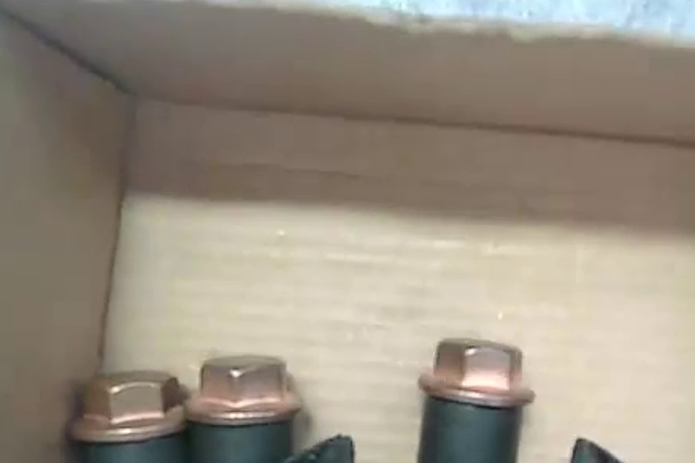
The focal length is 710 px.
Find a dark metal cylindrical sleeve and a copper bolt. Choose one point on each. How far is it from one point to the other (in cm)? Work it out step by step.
Dark metal cylindrical sleeve: pixel (467, 441), depth ≈ 12.4 cm
Copper bolt: pixel (245, 389), depth ≈ 12.1 cm
Difference across the image ≈ 3.9 cm
Depth difference = 12.4 - 12.1 = 0.3 cm
Total distance = √(difference across the image² + depth difference²) = √(3.9² + 0.3²) = 3.9 cm
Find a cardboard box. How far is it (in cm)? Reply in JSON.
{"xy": [153, 179], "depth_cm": 13.8}
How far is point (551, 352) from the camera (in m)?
0.14
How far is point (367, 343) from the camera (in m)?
0.14
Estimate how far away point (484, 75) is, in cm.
10.9
